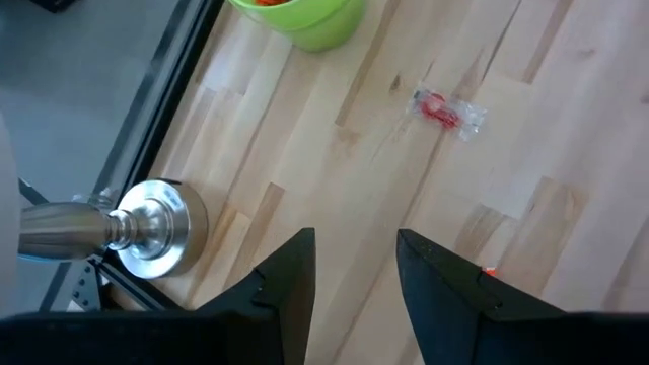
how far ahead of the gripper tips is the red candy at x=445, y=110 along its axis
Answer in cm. 25.9
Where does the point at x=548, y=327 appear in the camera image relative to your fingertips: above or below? below
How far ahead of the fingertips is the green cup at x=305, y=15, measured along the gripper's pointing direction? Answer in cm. 24.5
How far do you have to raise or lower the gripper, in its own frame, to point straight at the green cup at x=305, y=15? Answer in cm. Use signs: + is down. -10.0
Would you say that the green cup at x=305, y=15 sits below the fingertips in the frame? no
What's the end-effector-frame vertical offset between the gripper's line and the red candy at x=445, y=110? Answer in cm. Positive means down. -1.2
